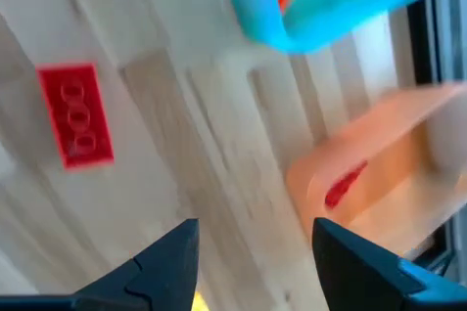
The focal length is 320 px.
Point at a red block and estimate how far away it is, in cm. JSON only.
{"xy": [70, 84], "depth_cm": 19.3}
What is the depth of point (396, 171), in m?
0.368
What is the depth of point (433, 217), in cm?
32.7
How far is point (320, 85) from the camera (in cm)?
29.3
